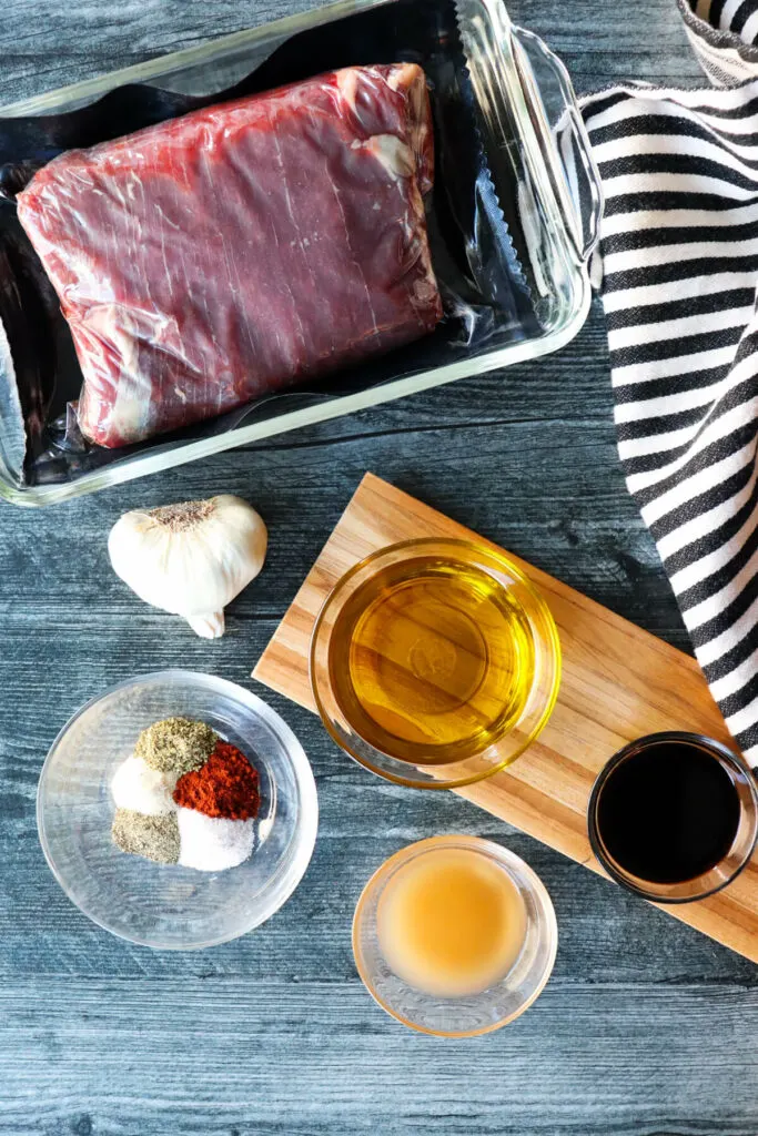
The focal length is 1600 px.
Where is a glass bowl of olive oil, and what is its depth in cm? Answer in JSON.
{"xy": [435, 662], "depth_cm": 67.1}
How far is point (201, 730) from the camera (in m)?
0.68
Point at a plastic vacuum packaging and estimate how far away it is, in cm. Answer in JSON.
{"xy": [239, 247], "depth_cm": 59.8}
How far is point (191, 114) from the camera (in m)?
0.61
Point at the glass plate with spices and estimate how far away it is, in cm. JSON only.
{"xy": [203, 804], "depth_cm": 66.6}
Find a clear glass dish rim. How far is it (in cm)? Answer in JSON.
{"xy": [303, 781], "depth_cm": 67.3}
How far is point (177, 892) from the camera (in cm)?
68.7
